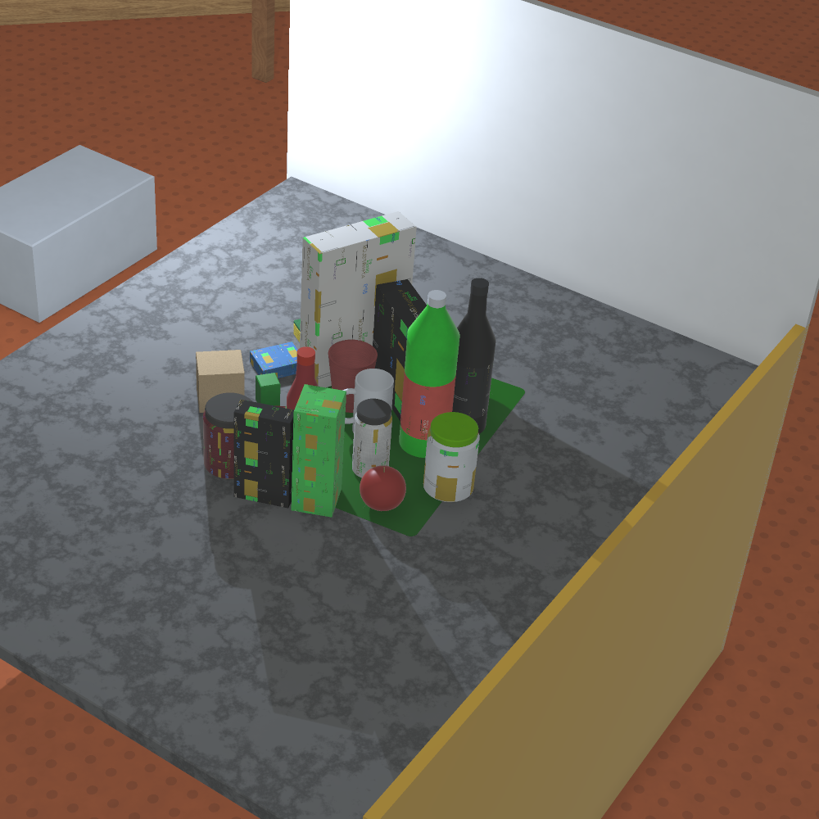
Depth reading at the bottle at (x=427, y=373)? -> ~8.8 feet.
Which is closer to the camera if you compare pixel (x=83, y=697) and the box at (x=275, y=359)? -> Pixel (x=83, y=697).
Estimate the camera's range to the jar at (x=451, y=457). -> ~8.6 feet.
